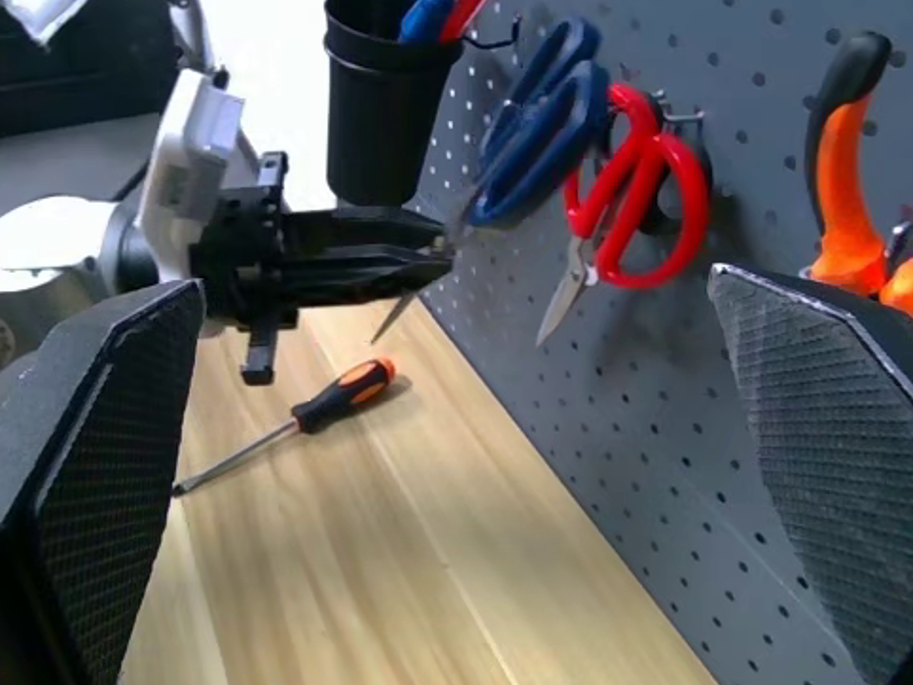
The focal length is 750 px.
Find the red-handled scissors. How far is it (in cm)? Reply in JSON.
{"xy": [618, 207], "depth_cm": 32.2}
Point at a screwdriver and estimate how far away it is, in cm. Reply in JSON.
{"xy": [366, 381], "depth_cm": 54.8}
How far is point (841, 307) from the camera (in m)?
0.078
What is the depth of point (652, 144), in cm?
30.3
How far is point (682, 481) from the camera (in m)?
0.375
